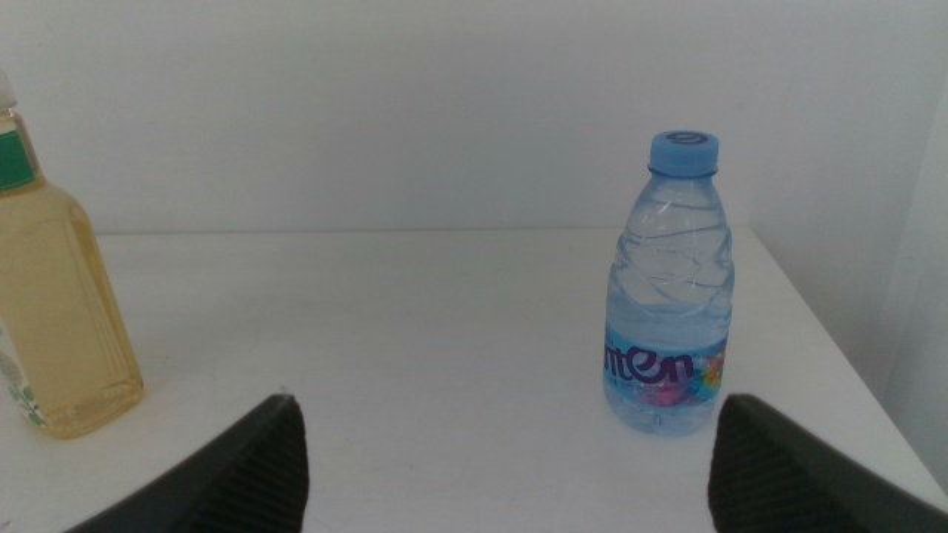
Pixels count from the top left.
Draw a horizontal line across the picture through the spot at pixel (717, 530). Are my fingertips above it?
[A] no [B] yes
B
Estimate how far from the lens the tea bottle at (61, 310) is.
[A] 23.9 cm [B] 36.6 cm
B
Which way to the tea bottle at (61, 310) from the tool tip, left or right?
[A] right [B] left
B
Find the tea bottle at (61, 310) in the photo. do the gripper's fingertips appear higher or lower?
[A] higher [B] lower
B
